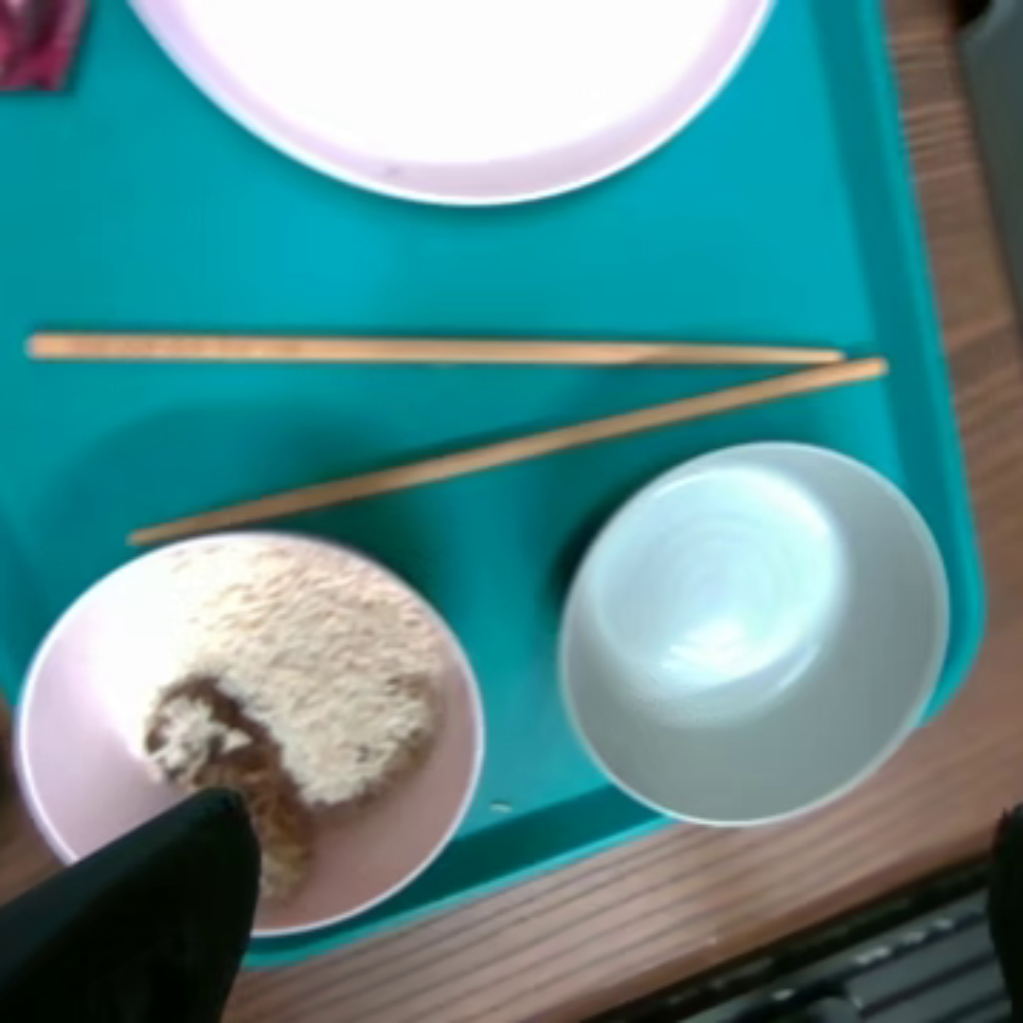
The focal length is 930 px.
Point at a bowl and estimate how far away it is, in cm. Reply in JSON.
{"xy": [754, 620], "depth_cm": 31.7}
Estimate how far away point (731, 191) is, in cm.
28.6
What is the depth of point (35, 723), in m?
0.24
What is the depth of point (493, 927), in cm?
33.1
